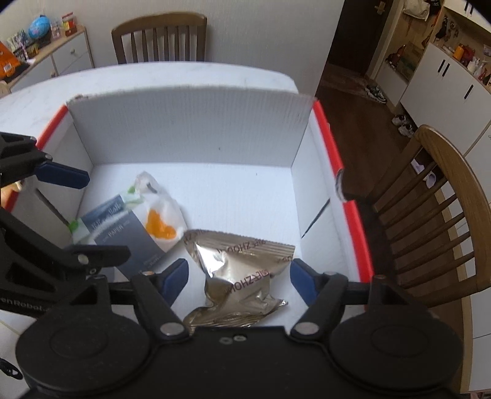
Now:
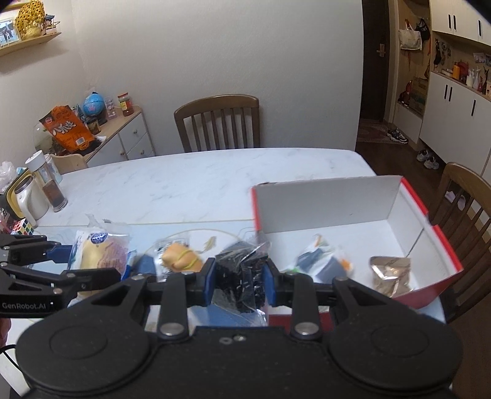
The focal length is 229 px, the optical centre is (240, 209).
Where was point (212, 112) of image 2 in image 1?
[155, 30]
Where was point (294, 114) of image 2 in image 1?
[248, 39]
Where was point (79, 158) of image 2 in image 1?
[3, 85]
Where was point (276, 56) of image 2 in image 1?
out of view
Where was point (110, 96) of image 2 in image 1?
[56, 17]
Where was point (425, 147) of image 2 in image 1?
[403, 112]
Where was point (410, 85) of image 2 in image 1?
[403, 48]
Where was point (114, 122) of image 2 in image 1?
[55, 43]
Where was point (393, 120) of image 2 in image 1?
[376, 77]
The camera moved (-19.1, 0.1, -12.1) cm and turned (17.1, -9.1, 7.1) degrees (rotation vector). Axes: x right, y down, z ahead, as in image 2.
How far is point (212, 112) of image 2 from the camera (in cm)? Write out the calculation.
Same point in image 1: (155, 30)
Lens distortion: too large to triangulate
Depth ≈ 115.0 cm
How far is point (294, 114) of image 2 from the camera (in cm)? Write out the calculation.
Same point in image 1: (248, 39)
Lens distortion: too large to triangulate
Depth ≈ 117.5 cm
